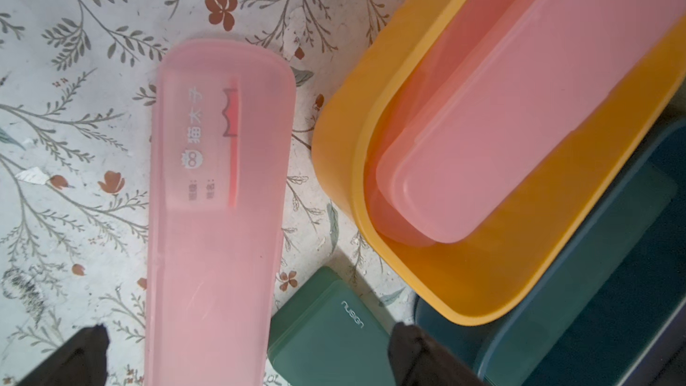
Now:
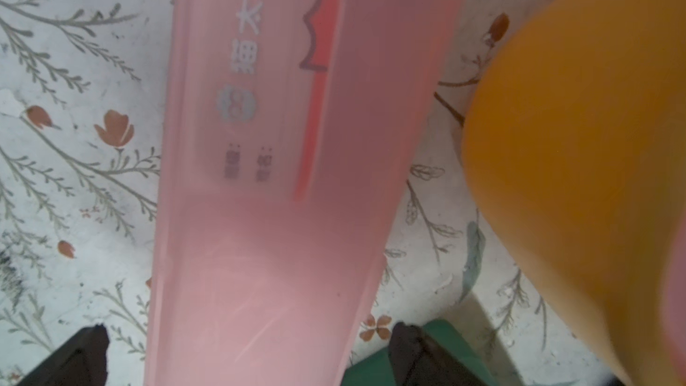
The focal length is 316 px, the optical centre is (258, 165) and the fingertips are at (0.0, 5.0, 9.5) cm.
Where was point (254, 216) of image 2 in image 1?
[208, 219]
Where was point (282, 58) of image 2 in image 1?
[213, 133]
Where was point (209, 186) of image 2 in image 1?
[180, 206]
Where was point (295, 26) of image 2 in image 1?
[218, 116]
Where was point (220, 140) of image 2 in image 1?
[185, 179]
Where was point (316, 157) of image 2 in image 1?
[238, 180]
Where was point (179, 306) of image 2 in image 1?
[165, 289]
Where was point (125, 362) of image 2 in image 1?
[124, 347]
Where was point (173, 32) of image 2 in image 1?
[152, 125]
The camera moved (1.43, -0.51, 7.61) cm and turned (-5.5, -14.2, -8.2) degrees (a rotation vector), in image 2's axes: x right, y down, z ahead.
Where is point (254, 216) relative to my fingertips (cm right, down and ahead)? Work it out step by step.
In image 1: (208, 219)
Lens distortion: small, but non-square pixels can throw off triangulation
Estimated depth ≈ 9.8 cm
Right of the camera = (x - centre x) · depth / focal length = (254 - 258) · 9.8 / 316 = -0.1 cm
Down from the camera = (y - centre y) · depth / focal length = (216 - 165) · 9.8 / 316 = 1.6 cm
Offset = (right, down, depth) - fingertips = (-0.1, 1.6, 9.8) - (0.0, 5.0, 9.5) = (-0.1, -3.4, 0.3) cm
Between the fingers? no
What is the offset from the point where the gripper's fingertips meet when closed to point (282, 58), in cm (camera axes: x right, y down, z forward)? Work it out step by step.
In image 1: (213, 133)
Lens distortion: small
With the camera's turn undone = (213, 133) rotated by (5.5, 14.2, 8.2) degrees = (299, 101)
Disparity in y = 101 - 58 = 43 px
Pixels from centre = 101 - 165 = -64 px
Depth = (focal length · move down - pixels from centre · move ahead) / disparity = (316 · (-0.51) - (-64) · 7.61) / 43 = (-161.16 - (-487.04)) / 43 = 325.88 / 43 = 7.6 cm
Right of the camera ≈ 0.6 cm
Down from the camera ≈ -2.4 cm
Offset = (right, down, depth) - fingertips = (0.6, -2.4, 7.6) - (0.0, 5.0, 9.5) = (0.6, -7.4, -1.9) cm
Between the fingers? no
